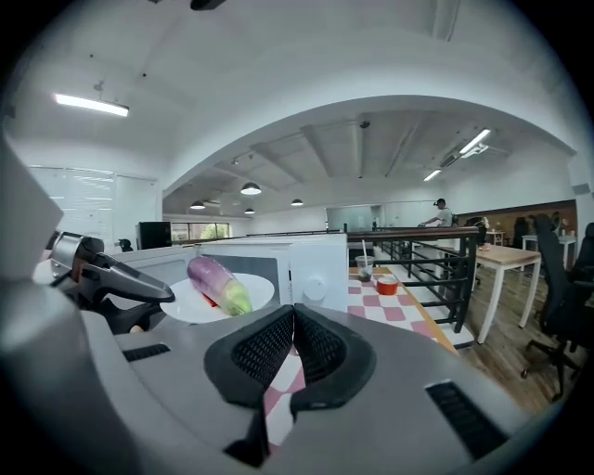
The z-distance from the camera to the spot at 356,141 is 10.7ft.
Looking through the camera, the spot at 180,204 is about 14.0ft away.
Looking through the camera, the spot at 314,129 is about 9.6ft away.
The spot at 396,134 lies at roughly 8.7ft from the camera.
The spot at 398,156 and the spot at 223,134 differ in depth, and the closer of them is the spot at 223,134.
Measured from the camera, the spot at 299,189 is 19.8ft away.
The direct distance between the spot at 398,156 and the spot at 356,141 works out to 5.2ft.
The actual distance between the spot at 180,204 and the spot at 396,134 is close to 24.0ft.
